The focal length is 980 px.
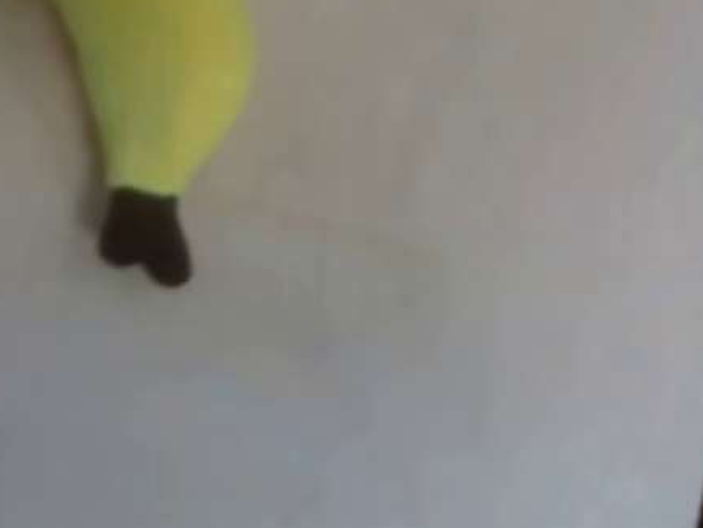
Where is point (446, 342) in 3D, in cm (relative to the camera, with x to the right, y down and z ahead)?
(3.2, 2.6, 33.3)

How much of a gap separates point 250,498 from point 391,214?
0.10 meters

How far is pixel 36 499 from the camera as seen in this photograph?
302 millimetres

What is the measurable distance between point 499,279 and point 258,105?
0.10 meters

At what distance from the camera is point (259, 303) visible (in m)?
0.32

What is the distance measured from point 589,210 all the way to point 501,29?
68mm

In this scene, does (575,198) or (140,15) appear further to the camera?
(575,198)

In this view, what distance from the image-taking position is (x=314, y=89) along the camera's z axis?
314 millimetres

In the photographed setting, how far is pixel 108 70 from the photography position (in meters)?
0.28

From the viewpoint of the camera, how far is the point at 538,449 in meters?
0.35

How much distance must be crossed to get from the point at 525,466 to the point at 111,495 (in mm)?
142

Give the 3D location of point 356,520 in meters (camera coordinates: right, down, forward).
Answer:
(0.002, 0.087, 0.331)

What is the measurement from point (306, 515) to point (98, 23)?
0.17 m

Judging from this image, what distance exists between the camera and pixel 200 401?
1.025 ft

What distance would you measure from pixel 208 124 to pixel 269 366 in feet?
0.26

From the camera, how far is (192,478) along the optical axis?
31.4 centimetres

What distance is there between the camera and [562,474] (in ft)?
1.15

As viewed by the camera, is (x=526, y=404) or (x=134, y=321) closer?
(x=134, y=321)

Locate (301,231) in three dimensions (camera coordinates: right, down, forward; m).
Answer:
(-0.016, -0.011, 0.316)

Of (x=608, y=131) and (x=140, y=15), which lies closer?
(x=140, y=15)

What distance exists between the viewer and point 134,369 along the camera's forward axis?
306mm
